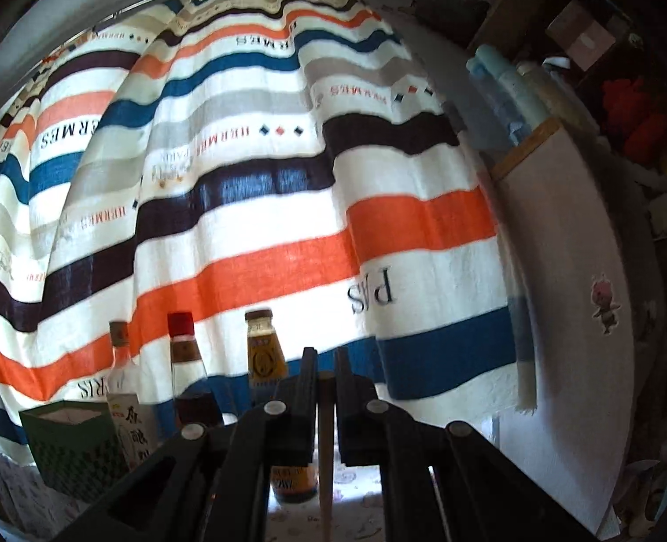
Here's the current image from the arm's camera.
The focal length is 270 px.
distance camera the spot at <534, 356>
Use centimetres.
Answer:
Around 21cm
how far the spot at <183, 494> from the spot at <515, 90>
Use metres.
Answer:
Around 0.37m
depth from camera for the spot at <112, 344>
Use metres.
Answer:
Around 0.26m
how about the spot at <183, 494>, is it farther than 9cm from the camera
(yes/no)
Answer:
No
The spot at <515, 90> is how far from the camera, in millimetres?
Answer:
Around 188mm
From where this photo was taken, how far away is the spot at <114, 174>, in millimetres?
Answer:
Around 322mm
